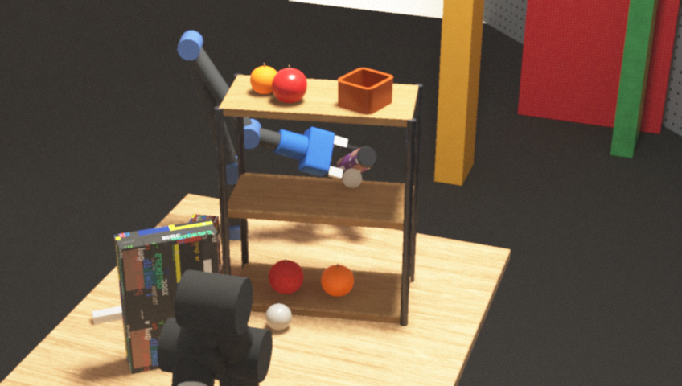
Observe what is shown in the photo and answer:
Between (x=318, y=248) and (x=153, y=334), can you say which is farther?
(x=318, y=248)

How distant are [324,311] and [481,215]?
229.6 centimetres

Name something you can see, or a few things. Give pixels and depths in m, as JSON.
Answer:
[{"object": "block", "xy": [107, 315], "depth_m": 2.491}, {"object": "ball", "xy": [278, 317], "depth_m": 2.444}]

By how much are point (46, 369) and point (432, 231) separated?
2460 mm

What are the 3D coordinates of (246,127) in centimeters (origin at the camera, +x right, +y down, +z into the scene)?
(-21.7, -15.0, 262.3)

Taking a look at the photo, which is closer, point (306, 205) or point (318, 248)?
point (306, 205)

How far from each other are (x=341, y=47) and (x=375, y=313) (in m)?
4.07

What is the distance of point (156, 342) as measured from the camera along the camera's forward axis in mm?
2321

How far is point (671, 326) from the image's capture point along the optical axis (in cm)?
401.0

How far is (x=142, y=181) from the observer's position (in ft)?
16.31

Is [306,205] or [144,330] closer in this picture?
[144,330]

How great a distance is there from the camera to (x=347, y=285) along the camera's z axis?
2534 millimetres

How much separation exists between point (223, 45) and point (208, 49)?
0.325ft

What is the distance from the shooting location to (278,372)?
7.687ft

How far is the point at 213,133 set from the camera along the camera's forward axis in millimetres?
2697

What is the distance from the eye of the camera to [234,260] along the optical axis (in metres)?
2.73

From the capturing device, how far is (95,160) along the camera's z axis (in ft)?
16.89

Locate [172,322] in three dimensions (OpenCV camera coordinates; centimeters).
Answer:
(-29.6, 22.6, 200.5)
